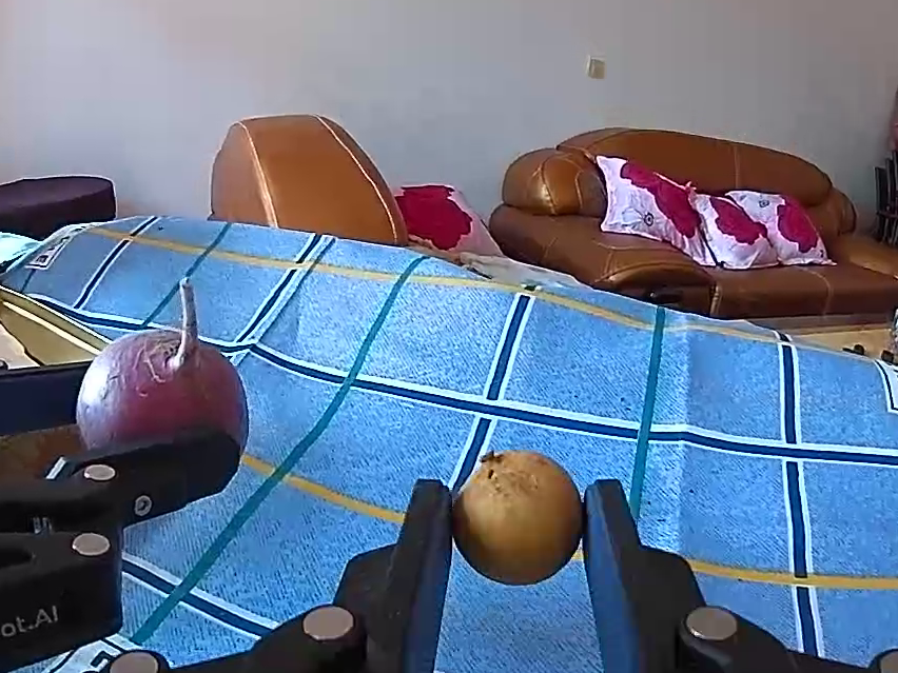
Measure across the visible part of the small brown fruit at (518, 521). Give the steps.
Actual span ≈ 2.5 cm
Endpoints: (518, 450), (518, 585)
Apparent span = 585 − 450 = 135 px
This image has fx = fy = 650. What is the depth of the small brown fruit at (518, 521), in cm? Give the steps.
Depth = focal length × actual span / apparent span = 650 × 2.5 / 135 = 12.0 cm
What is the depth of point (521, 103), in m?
2.677
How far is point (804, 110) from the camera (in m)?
3.321
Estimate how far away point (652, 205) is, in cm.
234.6
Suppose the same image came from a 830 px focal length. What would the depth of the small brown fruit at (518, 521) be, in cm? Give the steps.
Depth = focal length × actual span / apparent span = 830 × 2.5 / 135 = 15.4 cm
